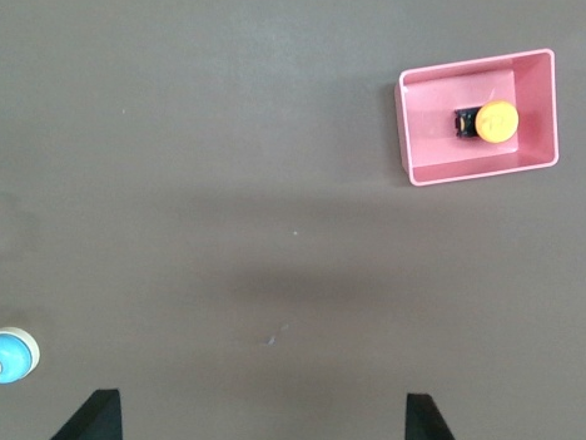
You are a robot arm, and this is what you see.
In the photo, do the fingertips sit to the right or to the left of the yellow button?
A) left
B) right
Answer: A
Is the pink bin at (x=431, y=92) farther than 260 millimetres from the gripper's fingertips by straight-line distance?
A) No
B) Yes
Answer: B
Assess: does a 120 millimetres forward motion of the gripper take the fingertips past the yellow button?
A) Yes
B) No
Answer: B
